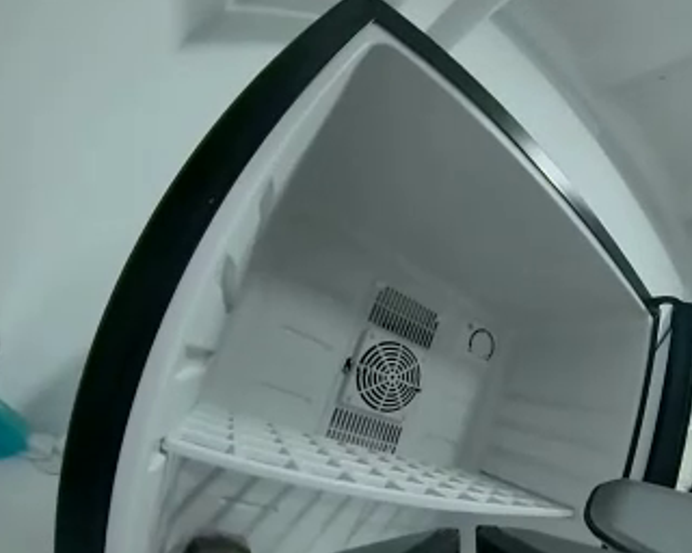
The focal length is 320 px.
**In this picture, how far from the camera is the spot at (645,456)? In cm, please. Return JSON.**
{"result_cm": 19.1}

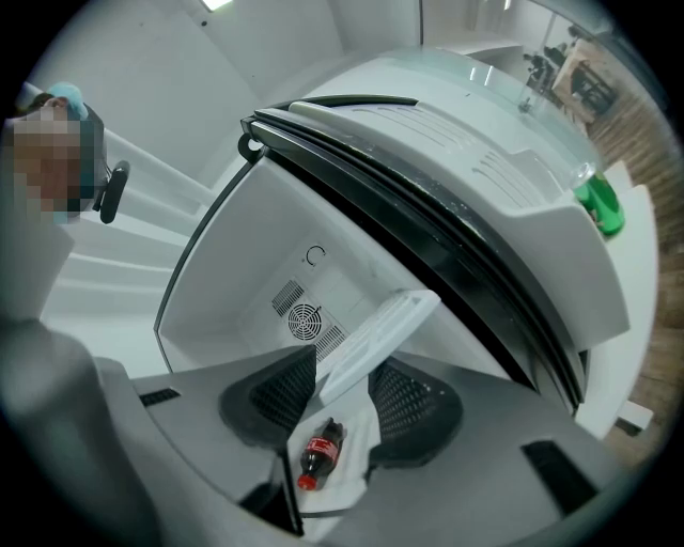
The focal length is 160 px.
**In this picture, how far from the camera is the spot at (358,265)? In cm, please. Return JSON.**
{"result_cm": 33.1}

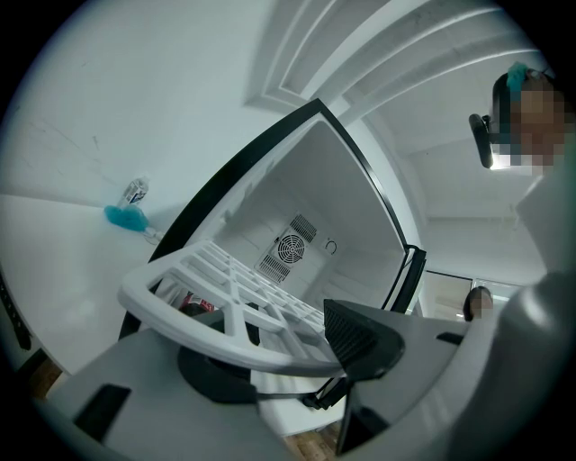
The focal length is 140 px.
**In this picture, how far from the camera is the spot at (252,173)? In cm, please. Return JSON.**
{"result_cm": 12.9}

